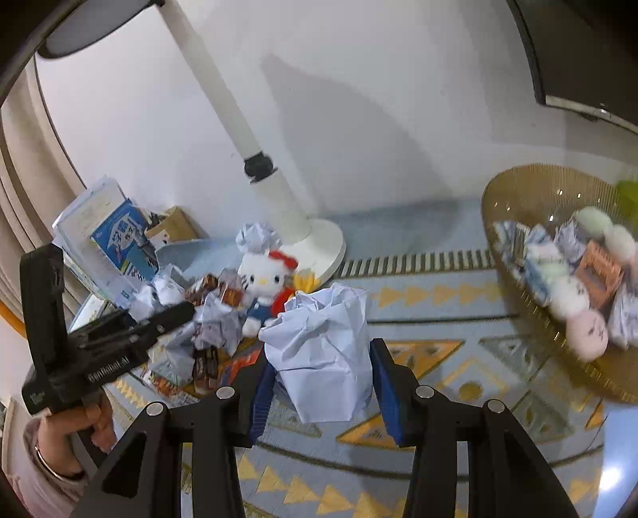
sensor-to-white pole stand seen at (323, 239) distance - 30.6 centimeters
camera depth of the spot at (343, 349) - 8.9 centimeters
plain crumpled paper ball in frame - yes
